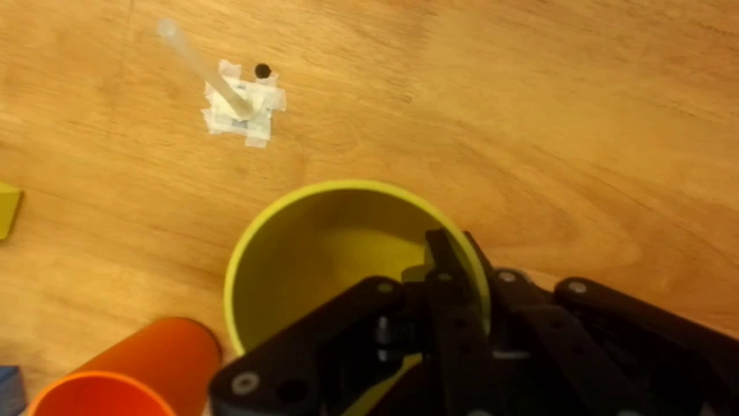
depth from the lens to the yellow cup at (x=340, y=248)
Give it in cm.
19.9 centimeters.
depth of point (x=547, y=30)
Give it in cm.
24.5 centimeters.
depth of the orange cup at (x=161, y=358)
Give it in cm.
22.7 centimeters.
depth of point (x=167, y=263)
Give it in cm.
27.6 centimeters.
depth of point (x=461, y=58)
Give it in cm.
24.9 centimeters.
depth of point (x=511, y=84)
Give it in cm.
25.2 centimeters.
